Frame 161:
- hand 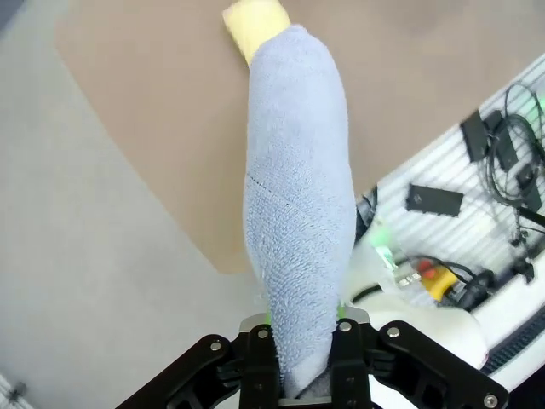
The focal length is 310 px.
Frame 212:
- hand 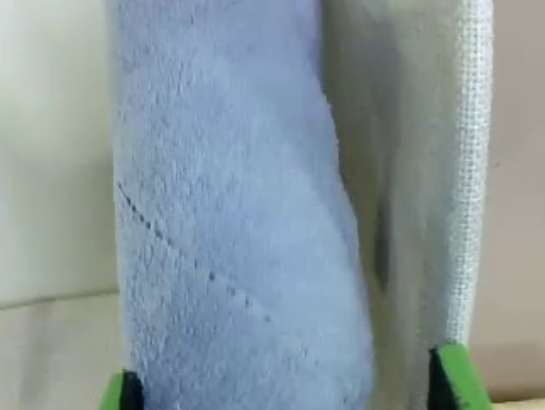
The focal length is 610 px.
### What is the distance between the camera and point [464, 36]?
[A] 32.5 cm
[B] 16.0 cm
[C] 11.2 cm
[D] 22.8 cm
C

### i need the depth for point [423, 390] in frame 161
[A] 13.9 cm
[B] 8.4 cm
B

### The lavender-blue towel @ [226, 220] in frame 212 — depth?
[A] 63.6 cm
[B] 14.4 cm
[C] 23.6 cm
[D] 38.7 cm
B

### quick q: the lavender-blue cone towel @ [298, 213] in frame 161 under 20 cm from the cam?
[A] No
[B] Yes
B

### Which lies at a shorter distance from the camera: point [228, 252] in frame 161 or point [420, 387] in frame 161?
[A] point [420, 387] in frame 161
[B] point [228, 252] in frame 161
A

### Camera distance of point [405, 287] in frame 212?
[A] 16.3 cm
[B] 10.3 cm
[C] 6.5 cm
A

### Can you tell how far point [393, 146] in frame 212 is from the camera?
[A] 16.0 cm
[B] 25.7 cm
A

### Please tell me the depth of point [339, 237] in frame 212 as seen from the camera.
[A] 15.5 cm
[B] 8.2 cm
A

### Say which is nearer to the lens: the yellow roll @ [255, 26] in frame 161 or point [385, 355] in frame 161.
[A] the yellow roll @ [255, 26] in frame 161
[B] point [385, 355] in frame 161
B

